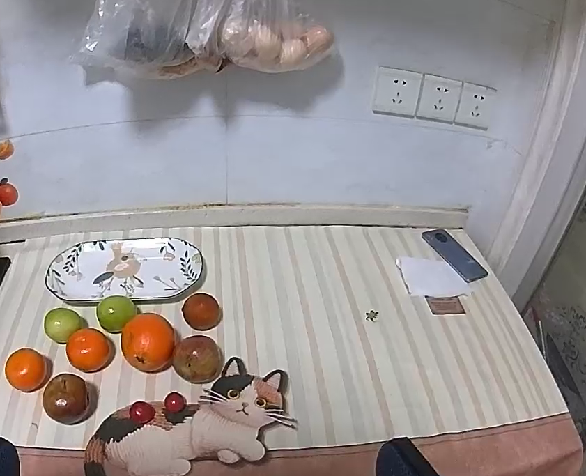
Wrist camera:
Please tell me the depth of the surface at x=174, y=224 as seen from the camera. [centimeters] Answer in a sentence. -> The z-distance from the camera to the surface at x=174, y=224 is 83.4 centimeters.
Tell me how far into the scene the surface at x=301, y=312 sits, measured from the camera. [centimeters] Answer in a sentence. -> In this image, the depth of the surface at x=301, y=312 is roughly 69.5 centimeters.
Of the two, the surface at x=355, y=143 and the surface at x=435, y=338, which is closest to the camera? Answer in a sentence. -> Comparing how far the surface at x=355, y=143 and the surface at x=435, y=338 are from the camera, the nearer is the surface at x=435, y=338.
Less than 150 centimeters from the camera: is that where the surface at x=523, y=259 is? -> Yes.
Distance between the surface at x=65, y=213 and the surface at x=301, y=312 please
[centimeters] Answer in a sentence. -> The actual distance between the surface at x=65, y=213 and the surface at x=301, y=312 is close to 50.4 centimeters.
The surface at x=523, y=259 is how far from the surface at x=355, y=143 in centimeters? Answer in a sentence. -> The estimated distance from the surface at x=523, y=259 to the surface at x=355, y=143 is 45.3 centimeters.
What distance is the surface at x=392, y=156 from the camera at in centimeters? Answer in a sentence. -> The surface at x=392, y=156 appears at a camera distance of 84.3 centimeters.
